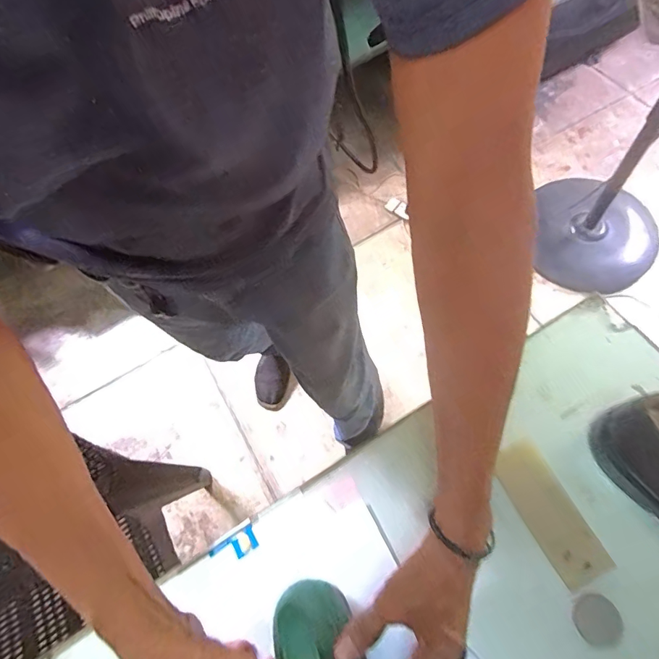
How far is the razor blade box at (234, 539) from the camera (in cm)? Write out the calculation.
Opposite edges: (208, 556), (253, 531)
Real size ~ 5.3 cm
Apparent size = sqrt((253 - 208)**2 + (556 - 531)**2) = 51 px
Focal length ~ 440 px
Distance = focal length * real size / apparent size = 440 * 5.3 / 51 = 45.7 cm
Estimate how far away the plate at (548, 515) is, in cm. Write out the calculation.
Opposite edges: (505, 447), (594, 580)
Real size ~ 15.9 cm
Apparent size = sqrt((594 - 505)**2 + (580 - 447)**2) = 160 px
Distance = focal length * real size / apparent size = 440 * 15.9 / 160 = 43.7 cm
